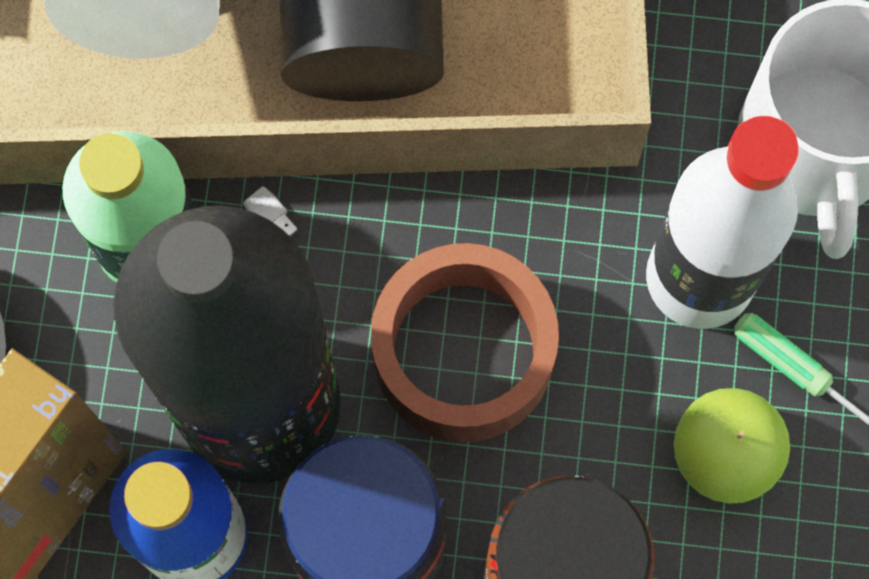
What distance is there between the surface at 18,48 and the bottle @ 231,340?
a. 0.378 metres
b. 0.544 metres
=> a. 0.378 metres
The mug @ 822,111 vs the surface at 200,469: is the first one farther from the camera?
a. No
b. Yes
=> b. Yes
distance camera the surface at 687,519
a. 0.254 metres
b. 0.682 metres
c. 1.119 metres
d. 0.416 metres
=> c. 1.119 metres
